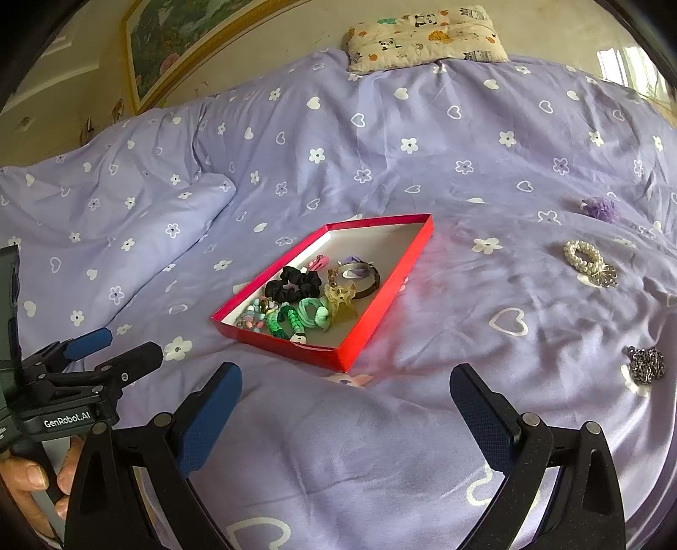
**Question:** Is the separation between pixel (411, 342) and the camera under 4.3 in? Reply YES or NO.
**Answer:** NO

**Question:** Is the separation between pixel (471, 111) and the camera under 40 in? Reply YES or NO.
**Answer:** YES

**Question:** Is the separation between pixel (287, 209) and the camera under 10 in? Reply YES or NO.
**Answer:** NO

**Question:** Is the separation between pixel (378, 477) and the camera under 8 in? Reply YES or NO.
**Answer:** YES

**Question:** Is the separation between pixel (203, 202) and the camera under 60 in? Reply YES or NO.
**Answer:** YES

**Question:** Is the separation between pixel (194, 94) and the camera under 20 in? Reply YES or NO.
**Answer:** NO

